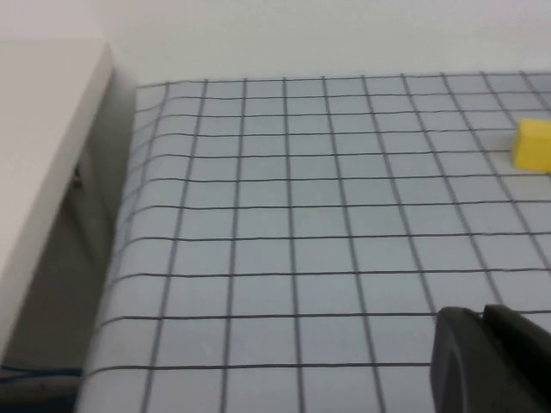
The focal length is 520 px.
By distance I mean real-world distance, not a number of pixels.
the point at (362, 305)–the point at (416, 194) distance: 6.2 inches
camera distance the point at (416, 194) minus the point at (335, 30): -6.2 inches
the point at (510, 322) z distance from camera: 4.1 inches
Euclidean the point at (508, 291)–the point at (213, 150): 12.9 inches
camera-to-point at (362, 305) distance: 16.1 inches
